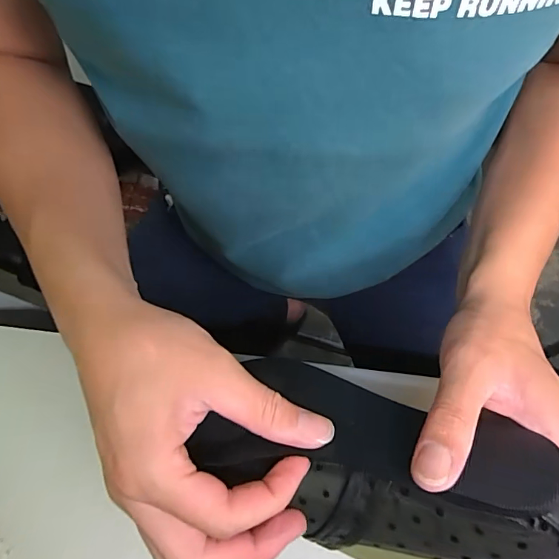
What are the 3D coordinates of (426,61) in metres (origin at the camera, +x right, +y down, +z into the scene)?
(0.069, -0.102, 0.209)

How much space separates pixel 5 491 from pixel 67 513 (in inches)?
1.82

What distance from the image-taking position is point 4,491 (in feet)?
1.085

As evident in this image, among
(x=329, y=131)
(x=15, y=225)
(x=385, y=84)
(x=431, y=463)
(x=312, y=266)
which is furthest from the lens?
(x=312, y=266)

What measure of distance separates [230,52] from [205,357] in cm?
15.0

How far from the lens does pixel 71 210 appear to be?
0.906 feet

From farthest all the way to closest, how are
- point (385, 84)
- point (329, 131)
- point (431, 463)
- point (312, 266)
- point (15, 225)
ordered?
point (312, 266) > point (15, 225) > point (329, 131) > point (385, 84) > point (431, 463)

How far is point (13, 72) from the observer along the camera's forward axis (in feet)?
1.011

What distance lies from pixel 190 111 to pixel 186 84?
0.66 inches

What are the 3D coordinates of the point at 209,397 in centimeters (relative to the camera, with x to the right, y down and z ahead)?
(-3.5, 5.9, 22.4)

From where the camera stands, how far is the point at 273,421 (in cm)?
22.9

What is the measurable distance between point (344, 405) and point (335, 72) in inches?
7.42

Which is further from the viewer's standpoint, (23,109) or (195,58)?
(23,109)

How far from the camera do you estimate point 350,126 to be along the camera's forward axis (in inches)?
9.71

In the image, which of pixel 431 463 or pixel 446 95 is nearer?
pixel 431 463

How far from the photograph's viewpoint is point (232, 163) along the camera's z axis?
0.279 meters

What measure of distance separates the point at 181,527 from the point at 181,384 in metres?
0.069

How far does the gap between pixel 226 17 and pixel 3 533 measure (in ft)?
1.161

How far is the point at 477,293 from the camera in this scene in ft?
0.910

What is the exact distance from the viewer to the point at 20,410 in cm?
36.4

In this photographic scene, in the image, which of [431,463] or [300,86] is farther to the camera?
[300,86]

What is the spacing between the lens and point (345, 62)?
0.215 m

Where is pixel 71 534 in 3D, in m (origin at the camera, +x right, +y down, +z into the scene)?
(-0.153, 0.190, 0.334)
